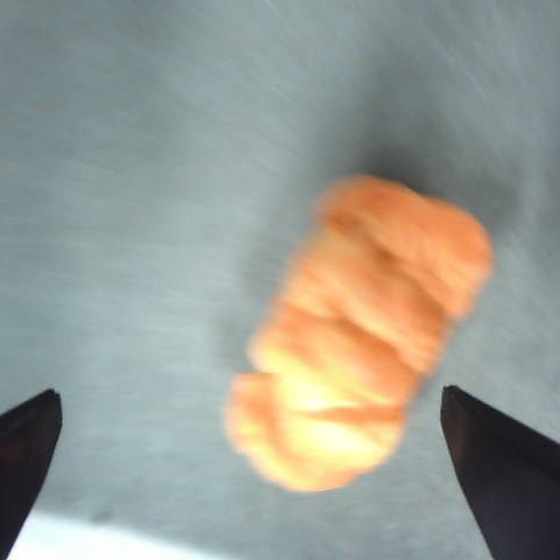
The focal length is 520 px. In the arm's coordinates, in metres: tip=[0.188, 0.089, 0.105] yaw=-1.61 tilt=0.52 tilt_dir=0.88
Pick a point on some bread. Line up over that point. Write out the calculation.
Bread: pixel (352, 333)
Spot straight below the gripper: (316, 363)
Offset right in the image ≈ 0.011 m
Offset up in the image ≈ 0.010 m
Image right, in the arm's axes = (cos(yaw), sin(yaw)) = (cos(-1.61), sin(-1.61)) = (-0.039, -0.999)
Image up, in the arm's axes = (-sin(yaw), cos(yaw)) = (0.999, -0.039)
Move = offset right × image right + offset up × image up = 0.011 × (-0.039, -0.999) + 0.010 × (0.999, -0.039) = (0.010, -0.011) m
Goal = tip + move = (0.188, 0.089) + (0.010, -0.011) = (0.198, 0.078) m
Length of the move = √(0.010² + (-0.011)²) = 0.015 m
Lined up to begin with (within 0.02 m)? 0.015 < 0.02, so yes
